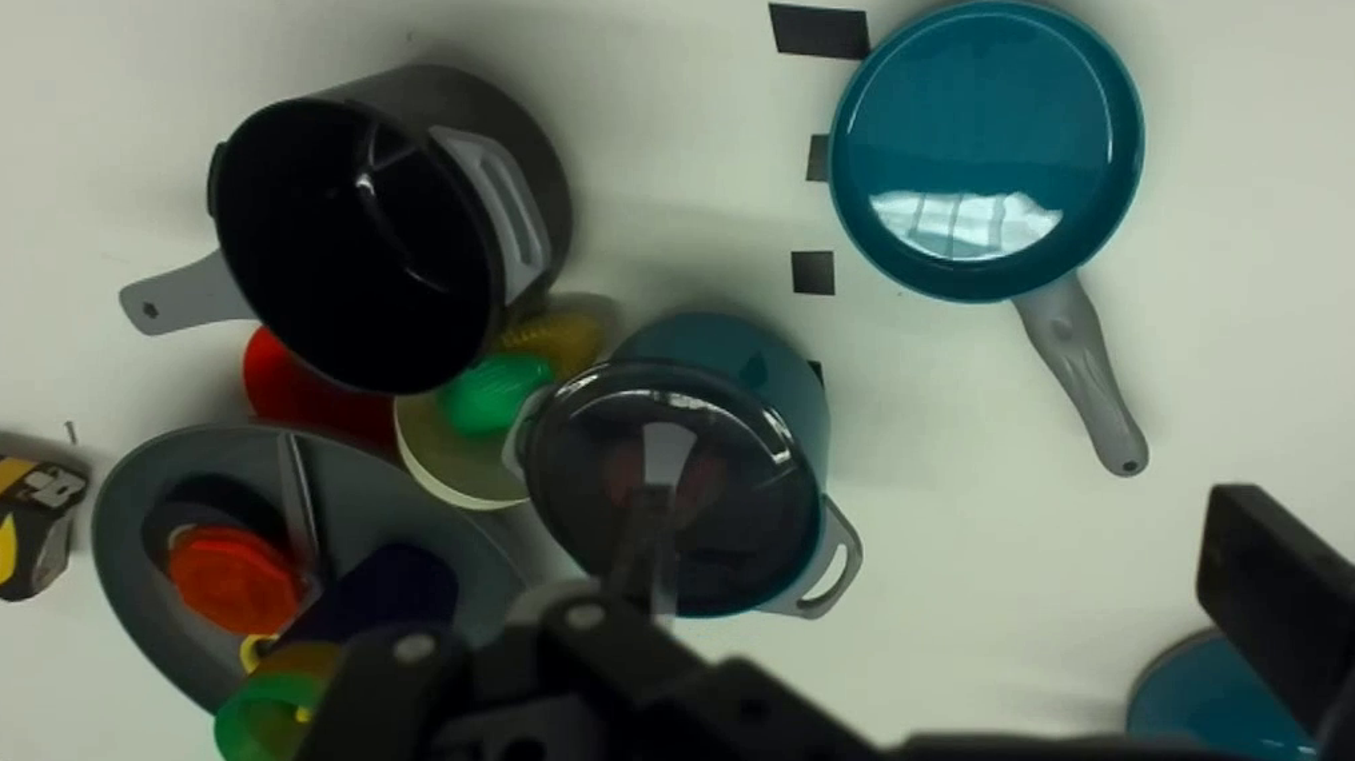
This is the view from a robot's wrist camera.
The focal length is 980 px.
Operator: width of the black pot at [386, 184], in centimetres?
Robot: 13.2
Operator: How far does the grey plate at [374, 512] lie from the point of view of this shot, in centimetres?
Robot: 49.9
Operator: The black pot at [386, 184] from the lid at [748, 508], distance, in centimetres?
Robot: 20.9
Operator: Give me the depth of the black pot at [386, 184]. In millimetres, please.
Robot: 419
